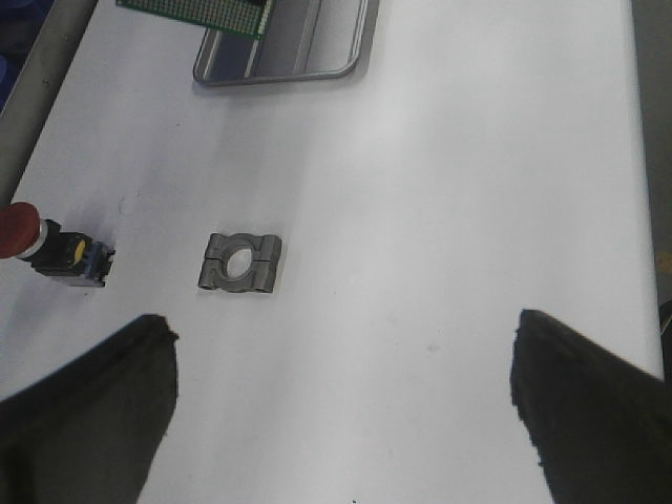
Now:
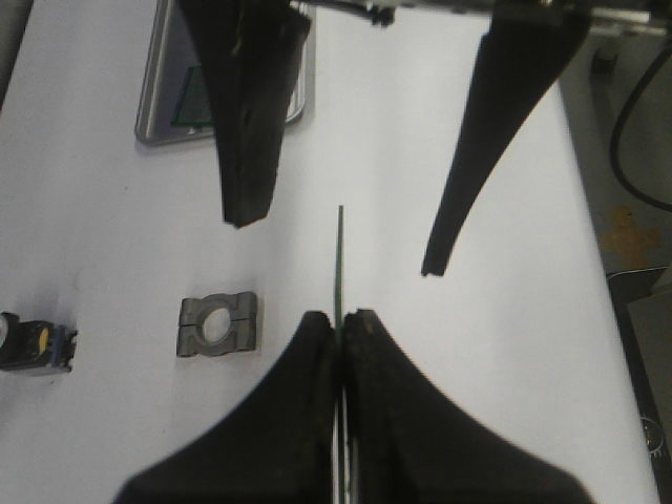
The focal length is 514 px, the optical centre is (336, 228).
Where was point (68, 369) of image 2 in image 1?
[102, 284]
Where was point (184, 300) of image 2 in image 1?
[212, 235]
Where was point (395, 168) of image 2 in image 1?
[440, 131]
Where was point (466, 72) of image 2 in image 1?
[533, 39]
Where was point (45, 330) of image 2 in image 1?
[82, 242]
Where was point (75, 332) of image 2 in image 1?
[112, 251]
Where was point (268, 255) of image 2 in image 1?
[299, 203]
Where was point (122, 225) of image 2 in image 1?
[169, 158]
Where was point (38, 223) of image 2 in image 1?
[96, 148]
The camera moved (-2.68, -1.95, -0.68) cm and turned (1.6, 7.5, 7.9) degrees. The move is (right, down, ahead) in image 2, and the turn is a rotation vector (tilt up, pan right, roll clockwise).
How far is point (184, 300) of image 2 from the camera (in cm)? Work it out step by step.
In image 1: (212, 235)
Lens distortion: small
With the camera's turn undone = (212, 235) rotated by (-1.6, -7.5, -7.9) degrees = (141, 272)
Shift in x = 141 − 184 = -43 px
Pixels from centre = 141 − 336 = -195 px
Depth = (focal length × move right − pixels from centre × move ahead) / shift = (514 × (-2.68) − (-195) × (-0.68)) / (-43) = (-1377.52 − 132.6) / (-43) = -1510.12 / (-43) = 35.1 cm
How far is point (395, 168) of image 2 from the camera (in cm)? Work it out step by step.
In image 1: (440, 131)
Lens distortion: small
With the camera's turn undone = (440, 131) rotated by (-1.6, -7.5, -7.9) degrees = (358, 139)
Shift in x = 358 − 395 = -37 px
Pixels from centre = 358 − 336 = 22 px
Depth = (focal length × move right − pixels from centre × move ahead) / shift = (514 × (-2.68) − 22 × (-0.68)) / (-37) = (-1377.52 − (-14.96)) / (-37) = -1362.56 / (-37) = 36.8 cm
